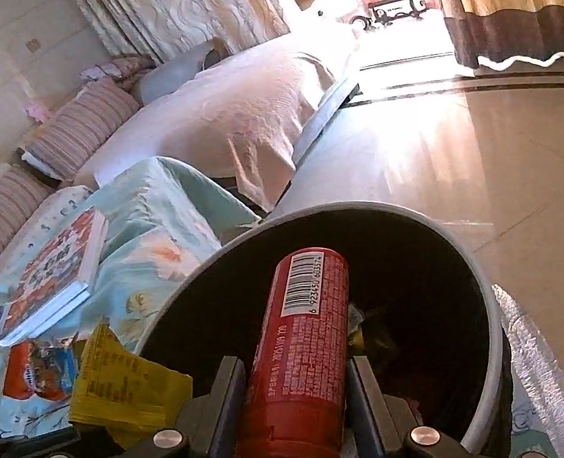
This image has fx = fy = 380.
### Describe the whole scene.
A gripper holds a red tube-shaped can with a barcode over a dark round bin that has some wrappers inside. To the left, a book and some colourful packets lie on a light blue flowered cloth. Behind them are striped cushions, furniture with a pale pink cover, patterned curtains and a shiny tiled floor.

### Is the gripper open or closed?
Closed around an object

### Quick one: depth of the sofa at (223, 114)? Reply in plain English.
Roughly 1.12 meters.

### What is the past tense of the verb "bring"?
The past tense of "bring" is "brought".

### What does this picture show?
A gripper is holding a red can over a round bin in a home with cloth-covered furniture and a tiled floor.

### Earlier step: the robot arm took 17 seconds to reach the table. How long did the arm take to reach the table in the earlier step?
17 seconds

